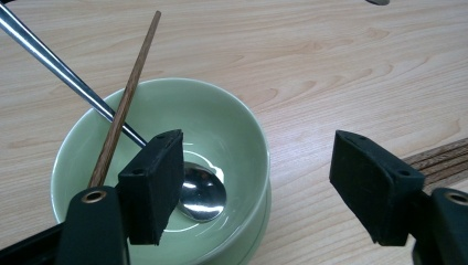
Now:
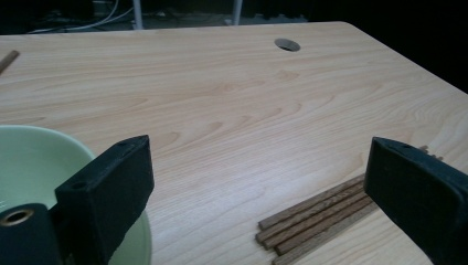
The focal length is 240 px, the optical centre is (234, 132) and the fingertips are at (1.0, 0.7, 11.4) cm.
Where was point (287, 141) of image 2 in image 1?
[379, 103]
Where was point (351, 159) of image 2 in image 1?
[447, 125]
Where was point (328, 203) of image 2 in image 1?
[424, 164]
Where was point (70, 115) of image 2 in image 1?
[182, 69]
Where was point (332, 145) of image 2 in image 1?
[426, 109]
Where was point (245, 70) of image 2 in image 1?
[332, 27]
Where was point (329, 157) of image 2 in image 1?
[423, 121]
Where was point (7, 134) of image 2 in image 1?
[175, 84]
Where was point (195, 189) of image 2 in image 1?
[299, 141]
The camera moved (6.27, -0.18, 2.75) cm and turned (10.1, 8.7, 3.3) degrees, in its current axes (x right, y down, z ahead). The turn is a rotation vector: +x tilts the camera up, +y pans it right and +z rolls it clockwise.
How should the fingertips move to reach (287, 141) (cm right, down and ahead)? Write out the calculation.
In image 1: (379, 103)
Lens distortion: small
Without the rotation = (379, 103) rotated by (-10.1, -8.7, -3.3) degrees = (332, 139)
Disparity in x = 332 - 287 = 45 px
Pixels from centre = 332 - 234 = 98 px
Depth = (focal length · move right - pixels from centre · move ahead) / disparity = (240 · 6.27 - 98 · 2.75) / 45 = (1504.8 - 269.5) / 45 = 1235.3 / 45 = 27.5 cm
Right of the camera = (x - centre x) · depth / focal length = (287 - 234) · 27.5 / 240 = 6.1 cm
Down from the camera = (y - centre y) · depth / focal length = (141 - 132) · 27.5 / 240 = 1.0 cm
Offset = (right, down, depth) - fingertips = (6.1, 1.0, 27.5) - (1.0, 0.7, 11.4) = (5.1, 0.3, 16.1) cm
If I closed now, would that point be between the fingertips? no
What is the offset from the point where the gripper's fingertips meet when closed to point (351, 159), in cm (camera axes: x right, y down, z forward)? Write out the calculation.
In image 1: (447, 125)
Lens distortion: small
Without the rotation = (447, 125) rotated by (-10.1, -8.7, -3.3) degrees = (391, 156)
Disparity in x = 391 - 351 = 40 px
Pixels from centre = 391 - 234 = 157 px
Depth = (focal length · move right - pixels from centre · move ahead) / disparity = (240 · 6.27 - 157 · 2.75) / 40 = (1504.8 - 431.75) / 40 = 1073.05 / 40 = 26.8 cm
Right of the camera = (x - centre x) · depth / focal length = (351 - 234) · 26.8 / 240 = 13.1 cm
Down from the camera = (y - centre y) · depth / focal length = (159 - 132) · 26.8 / 240 = 3.0 cm
Offset = (right, down, depth) - fingertips = (13.1, 3.0, 26.8) - (1.0, 0.7, 11.4) = (12.1, 2.3, 15.4) cm
If I closed now, would that point be between the fingertips? no
